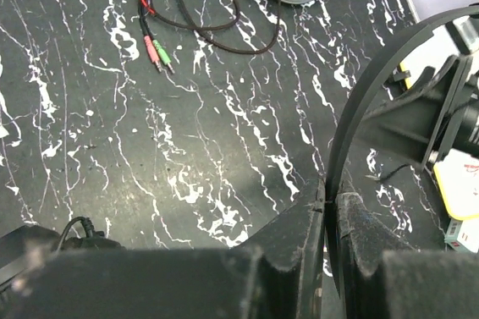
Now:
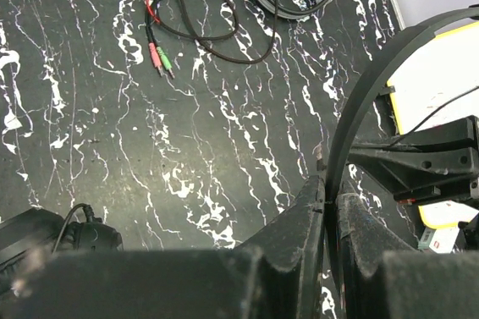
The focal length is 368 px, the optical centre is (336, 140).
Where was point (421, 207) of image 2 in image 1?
[445, 198]
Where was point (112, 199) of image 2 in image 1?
[115, 209]
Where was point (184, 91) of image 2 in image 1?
[186, 87]
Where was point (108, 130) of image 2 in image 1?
[105, 134]
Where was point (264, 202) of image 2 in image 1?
[280, 203]
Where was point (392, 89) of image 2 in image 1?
[407, 74]
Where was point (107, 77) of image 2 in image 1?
[100, 76]
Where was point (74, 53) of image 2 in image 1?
[62, 51]
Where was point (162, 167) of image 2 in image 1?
[167, 171]
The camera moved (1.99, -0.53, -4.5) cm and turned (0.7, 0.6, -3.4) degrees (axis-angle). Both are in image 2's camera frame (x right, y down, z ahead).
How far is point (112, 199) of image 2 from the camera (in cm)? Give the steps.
Match in image 1: (115, 209)
Lens distortion: small
Corrected for the turn = (115, 209) rotated by (-0.7, -0.6, 3.4) degrees = (105, 201)
Disparity in x = 105 - 112 = -7 px, too small to triangulate
Depth ≈ 44.3 cm
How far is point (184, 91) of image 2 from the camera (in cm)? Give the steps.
Match in image 1: (186, 87)
Lens distortion: small
Corrected for the turn = (186, 87) rotated by (-0.7, -0.6, 3.4) degrees = (185, 82)
Disparity in y = 82 - 91 = -9 px, too small to triangulate
Depth ≈ 51.8 cm
